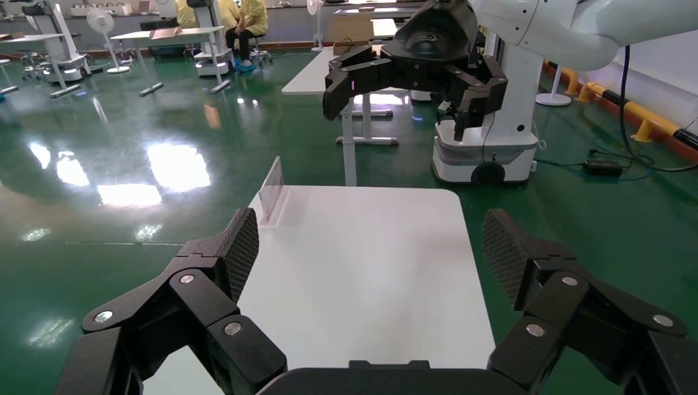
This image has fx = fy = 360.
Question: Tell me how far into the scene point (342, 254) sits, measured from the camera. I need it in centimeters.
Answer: 73.2cm or so.

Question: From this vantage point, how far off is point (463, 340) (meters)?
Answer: Roughly 0.574m from the viewpoint.

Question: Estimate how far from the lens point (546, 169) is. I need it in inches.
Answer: Roughly 75.0in.

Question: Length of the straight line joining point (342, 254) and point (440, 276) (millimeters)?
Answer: roughly 199mm

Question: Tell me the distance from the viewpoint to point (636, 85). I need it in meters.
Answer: 2.055m, roughly.

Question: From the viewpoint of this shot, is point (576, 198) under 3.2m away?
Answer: Yep.

